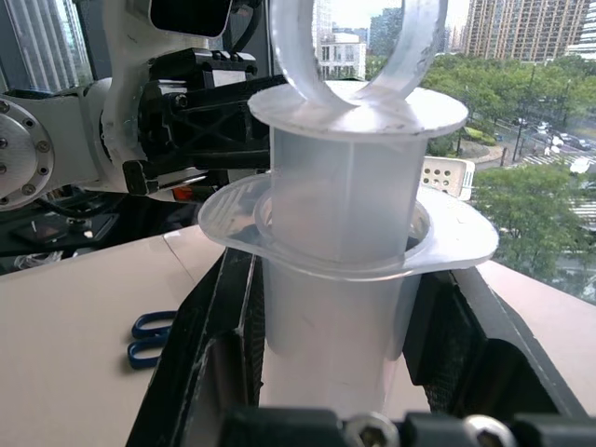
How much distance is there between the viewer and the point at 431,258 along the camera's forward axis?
2.62 inches

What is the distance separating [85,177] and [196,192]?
80 mm

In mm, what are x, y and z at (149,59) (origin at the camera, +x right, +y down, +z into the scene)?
(-61, -71, 158)

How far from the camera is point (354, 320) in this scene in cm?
7.1

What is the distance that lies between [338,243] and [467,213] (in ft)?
0.11

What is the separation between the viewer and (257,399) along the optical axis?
3.11 inches

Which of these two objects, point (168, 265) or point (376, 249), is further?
point (168, 265)

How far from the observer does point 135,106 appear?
16.1 centimetres

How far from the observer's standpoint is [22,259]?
84.1 cm

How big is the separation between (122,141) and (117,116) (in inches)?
0.41

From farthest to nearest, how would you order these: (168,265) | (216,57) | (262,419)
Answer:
(168,265) > (216,57) > (262,419)

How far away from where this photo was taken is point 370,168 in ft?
0.20

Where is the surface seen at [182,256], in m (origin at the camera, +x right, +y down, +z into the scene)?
(-0.161, 0.049, 0.551)

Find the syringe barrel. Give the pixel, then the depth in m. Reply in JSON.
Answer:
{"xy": [335, 308], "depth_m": 0.070}

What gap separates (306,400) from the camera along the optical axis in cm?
9.0

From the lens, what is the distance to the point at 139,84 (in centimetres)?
15.9

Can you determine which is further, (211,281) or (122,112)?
(122,112)

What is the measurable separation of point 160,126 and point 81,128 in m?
0.07
